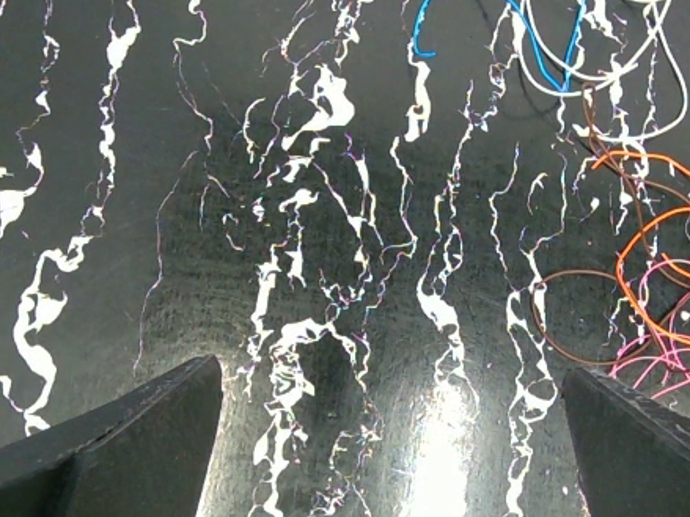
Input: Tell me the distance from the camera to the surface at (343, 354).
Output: 34.9 centimeters.
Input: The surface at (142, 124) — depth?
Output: 36.8 centimeters.
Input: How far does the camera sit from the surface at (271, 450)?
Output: 33.7 centimeters.
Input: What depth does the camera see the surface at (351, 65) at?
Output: 38.2 centimeters.
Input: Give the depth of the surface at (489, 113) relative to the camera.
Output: 38.0 centimeters.
